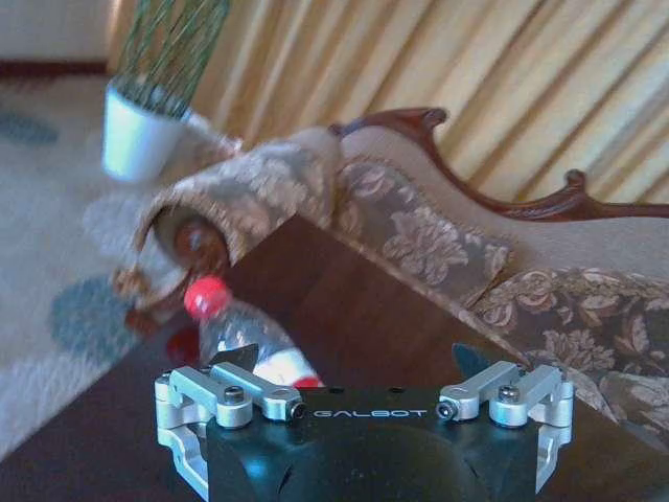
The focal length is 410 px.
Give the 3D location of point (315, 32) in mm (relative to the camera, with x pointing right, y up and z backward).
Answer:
(-108, 1115, -2037)

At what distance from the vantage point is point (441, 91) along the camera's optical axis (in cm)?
200.7

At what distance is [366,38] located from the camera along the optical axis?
1996mm

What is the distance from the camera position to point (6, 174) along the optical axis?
1.484m

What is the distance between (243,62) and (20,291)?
1553mm

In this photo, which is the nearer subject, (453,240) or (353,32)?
(453,240)

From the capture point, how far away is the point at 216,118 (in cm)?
235.7

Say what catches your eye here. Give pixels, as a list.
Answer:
- bottle (246, 337)

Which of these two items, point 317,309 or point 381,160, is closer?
point 317,309

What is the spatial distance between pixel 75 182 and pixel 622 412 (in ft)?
6.765

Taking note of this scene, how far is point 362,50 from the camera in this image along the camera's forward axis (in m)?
2.024

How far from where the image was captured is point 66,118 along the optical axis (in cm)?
191.1

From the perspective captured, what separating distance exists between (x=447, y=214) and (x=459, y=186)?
7.22 inches

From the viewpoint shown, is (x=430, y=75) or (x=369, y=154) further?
(x=430, y=75)

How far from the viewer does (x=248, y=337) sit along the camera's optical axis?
286 millimetres

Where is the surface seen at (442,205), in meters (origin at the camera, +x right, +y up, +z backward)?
(0.397, 0.193, -1.543)

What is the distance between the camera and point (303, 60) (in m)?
2.108

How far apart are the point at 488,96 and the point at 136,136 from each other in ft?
5.230
